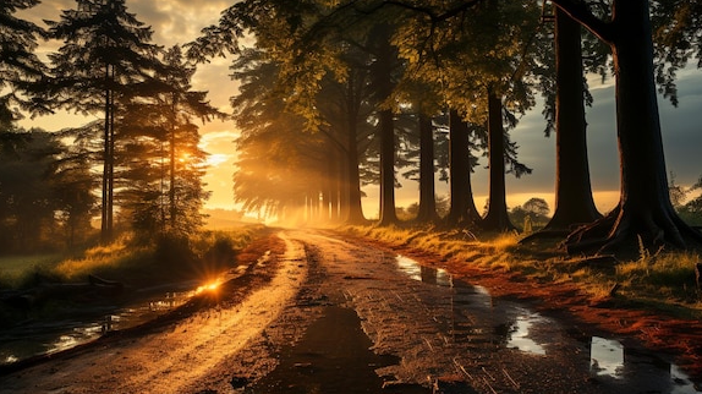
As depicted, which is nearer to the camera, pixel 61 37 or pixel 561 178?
pixel 561 178

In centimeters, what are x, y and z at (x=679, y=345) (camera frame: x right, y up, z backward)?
(338, -153, -454)

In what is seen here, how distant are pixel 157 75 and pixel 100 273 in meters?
14.6

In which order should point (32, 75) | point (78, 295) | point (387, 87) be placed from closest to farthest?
1. point (78, 295)
2. point (32, 75)
3. point (387, 87)

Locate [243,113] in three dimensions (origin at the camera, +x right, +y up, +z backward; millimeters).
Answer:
(-8659, 6785, -36422)

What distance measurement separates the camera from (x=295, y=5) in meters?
12.4

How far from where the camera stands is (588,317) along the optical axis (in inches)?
234

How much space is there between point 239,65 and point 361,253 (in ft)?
84.4

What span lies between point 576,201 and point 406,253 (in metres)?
5.53

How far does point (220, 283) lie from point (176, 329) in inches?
168

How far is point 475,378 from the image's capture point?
3.68 meters

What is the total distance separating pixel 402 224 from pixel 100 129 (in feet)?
54.8

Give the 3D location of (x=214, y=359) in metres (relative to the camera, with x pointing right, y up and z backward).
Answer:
(-1.36, -1.62, -4.47)

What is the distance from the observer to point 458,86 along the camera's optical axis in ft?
50.9

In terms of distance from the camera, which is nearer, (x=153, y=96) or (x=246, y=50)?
(x=153, y=96)

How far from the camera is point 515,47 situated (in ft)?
51.4

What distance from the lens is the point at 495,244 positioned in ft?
42.0

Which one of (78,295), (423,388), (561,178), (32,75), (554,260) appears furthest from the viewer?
(32,75)

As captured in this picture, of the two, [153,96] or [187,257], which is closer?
[187,257]

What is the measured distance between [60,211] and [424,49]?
3731cm

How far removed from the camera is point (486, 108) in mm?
16860

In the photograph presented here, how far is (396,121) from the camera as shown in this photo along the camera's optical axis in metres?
36.6

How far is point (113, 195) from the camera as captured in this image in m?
22.8
